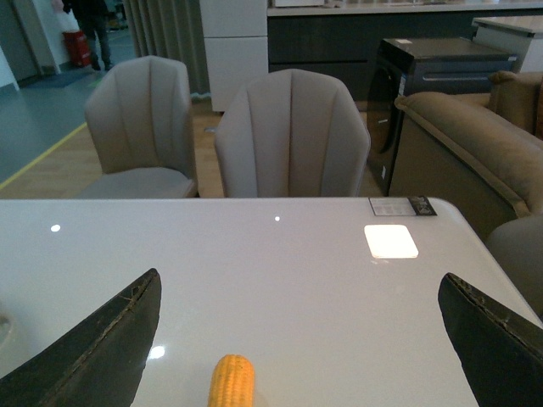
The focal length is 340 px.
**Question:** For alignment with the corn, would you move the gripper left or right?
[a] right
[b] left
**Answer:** [b]

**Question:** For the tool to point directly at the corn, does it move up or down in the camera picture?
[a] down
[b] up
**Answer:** [a]

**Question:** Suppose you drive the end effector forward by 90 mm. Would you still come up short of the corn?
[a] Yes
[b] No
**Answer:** [a]

